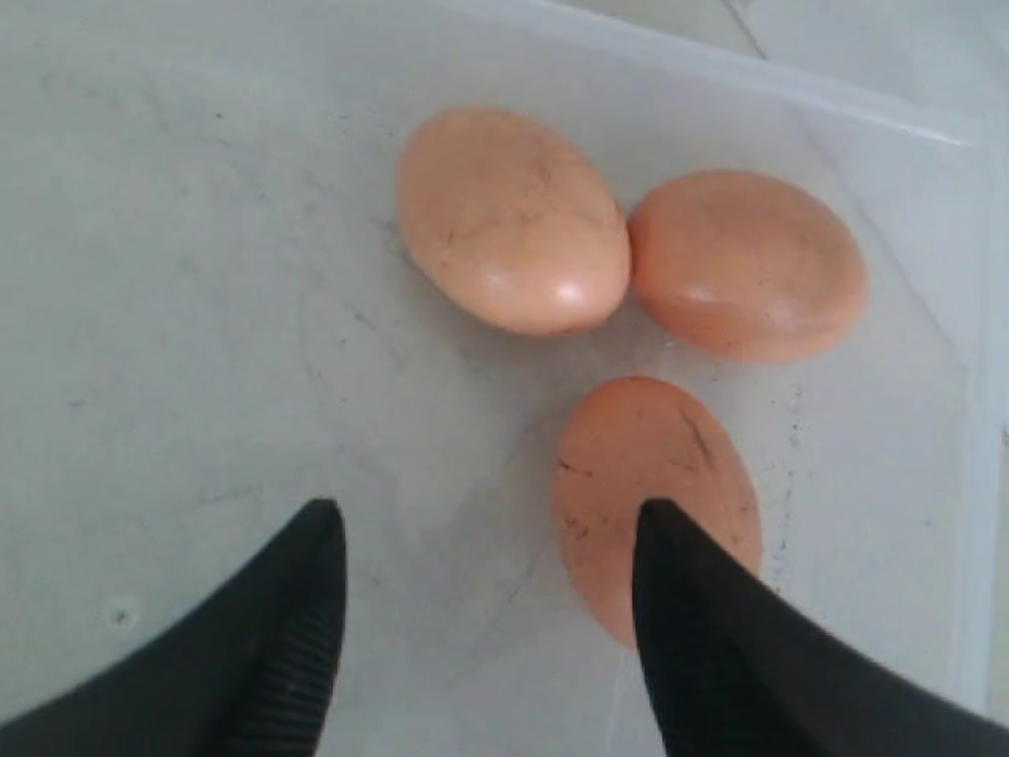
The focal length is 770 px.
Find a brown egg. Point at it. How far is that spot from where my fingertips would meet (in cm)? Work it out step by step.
Where the fingertips would meet: pixel (498, 552), depth ≈ 12.0 cm
Brown egg: pixel (639, 440), depth ≈ 16.5 cm
Ahead = object depth - fingertip depth = 16.5 - 12.0 = 4.5 cm
Right of the fingertips ≈ 3.0 cm
Down from the fingertips ≈ -1.2 cm
Straight-line distance = sqrt(ahead^2 + right^2 + down^2) = sqrt(4.5^2 + 3.0^2 + (-1.2)^2) = 5.5 cm
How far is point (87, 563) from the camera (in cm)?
17.2
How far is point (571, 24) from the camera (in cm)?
21.9
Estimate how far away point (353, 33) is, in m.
0.204
